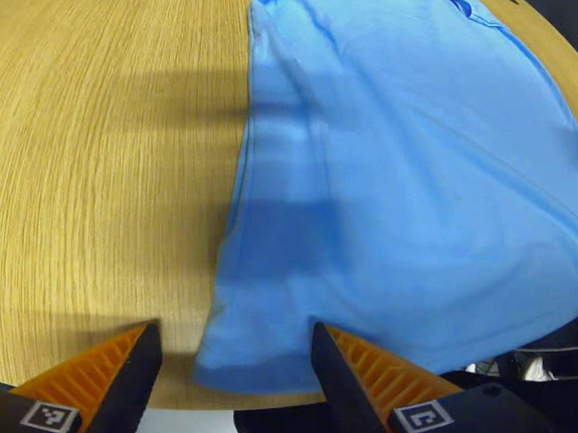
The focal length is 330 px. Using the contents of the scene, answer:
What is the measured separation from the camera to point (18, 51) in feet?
0.574

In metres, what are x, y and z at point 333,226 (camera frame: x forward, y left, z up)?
(0.167, -0.023, -0.006)

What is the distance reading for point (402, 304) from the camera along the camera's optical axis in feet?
0.533

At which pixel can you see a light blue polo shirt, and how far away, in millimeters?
(397, 154), 186 millimeters

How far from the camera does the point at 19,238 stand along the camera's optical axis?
0.447 feet

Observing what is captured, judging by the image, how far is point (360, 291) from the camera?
0.526ft

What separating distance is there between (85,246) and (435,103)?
25.2 centimetres

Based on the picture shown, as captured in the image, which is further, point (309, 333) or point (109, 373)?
point (309, 333)

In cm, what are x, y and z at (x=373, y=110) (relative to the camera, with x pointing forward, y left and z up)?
(19.4, -5.7, 7.7)

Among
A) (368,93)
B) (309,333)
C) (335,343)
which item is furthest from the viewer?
(368,93)

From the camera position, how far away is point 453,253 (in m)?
0.175

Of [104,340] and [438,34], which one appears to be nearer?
[104,340]

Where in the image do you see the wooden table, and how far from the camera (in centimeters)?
[44,143], 15.6 centimeters

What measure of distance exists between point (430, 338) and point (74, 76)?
1.005 feet

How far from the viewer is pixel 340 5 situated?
237mm

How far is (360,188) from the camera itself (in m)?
0.175

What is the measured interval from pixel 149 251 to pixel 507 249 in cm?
22.4

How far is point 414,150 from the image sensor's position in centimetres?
19.0

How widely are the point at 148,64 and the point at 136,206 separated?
121 mm
